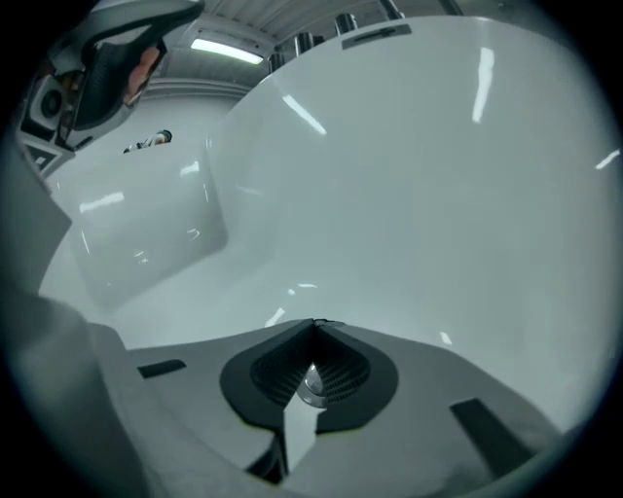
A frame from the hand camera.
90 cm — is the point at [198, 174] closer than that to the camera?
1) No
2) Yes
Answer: 2) Yes
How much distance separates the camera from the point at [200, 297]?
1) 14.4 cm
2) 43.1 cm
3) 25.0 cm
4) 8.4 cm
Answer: 2) 43.1 cm
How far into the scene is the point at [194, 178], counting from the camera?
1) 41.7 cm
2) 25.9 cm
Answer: 1) 41.7 cm
